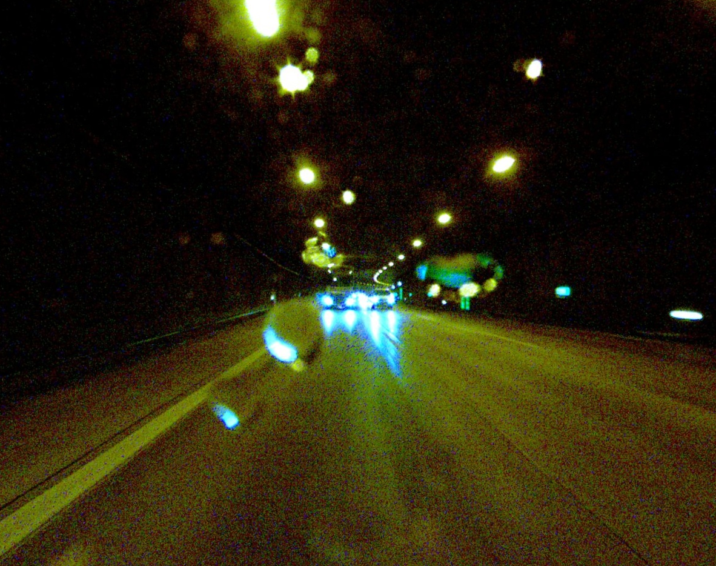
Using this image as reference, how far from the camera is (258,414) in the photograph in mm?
7468

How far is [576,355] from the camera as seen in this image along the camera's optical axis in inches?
525

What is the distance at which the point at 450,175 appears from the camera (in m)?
20.7

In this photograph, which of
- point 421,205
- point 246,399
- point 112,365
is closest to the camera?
point 246,399

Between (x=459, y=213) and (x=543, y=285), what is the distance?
5709 millimetres

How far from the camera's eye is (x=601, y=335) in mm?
18783

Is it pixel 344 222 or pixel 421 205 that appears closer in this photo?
pixel 421 205

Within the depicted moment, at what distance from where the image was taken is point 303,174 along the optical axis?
65.1ft

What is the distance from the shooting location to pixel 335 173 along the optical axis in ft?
66.6

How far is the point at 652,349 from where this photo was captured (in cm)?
1433

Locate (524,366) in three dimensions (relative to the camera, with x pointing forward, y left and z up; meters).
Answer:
(11.49, -3.46, -1.74)

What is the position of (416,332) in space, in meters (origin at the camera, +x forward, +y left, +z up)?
(20.93, -2.22, -1.88)

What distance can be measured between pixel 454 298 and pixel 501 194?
28.4 m

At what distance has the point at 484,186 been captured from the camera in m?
22.7

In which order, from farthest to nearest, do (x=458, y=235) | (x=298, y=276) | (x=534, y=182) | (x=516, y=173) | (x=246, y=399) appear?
(x=298, y=276) → (x=458, y=235) → (x=534, y=182) → (x=516, y=173) → (x=246, y=399)

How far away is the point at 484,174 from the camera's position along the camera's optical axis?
2017 cm

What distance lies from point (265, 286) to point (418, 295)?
135ft

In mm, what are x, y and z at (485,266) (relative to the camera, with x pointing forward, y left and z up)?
(40245, -9285, 1171)

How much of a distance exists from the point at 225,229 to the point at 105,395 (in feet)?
56.2

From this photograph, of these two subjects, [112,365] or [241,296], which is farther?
[241,296]

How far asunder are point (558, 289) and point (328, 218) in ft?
41.5

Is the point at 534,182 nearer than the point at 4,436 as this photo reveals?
No

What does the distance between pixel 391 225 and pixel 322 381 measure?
23800 mm
